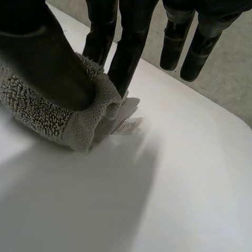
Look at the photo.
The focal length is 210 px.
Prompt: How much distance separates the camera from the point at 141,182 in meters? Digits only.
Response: 0.184

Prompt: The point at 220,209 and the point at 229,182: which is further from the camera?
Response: point at 229,182

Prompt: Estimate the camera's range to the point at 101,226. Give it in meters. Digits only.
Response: 0.136

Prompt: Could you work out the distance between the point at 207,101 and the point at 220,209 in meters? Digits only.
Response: 0.430

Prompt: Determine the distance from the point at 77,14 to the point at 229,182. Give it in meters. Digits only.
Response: 0.652

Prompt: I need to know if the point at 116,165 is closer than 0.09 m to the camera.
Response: No.

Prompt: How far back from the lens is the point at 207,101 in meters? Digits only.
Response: 0.596

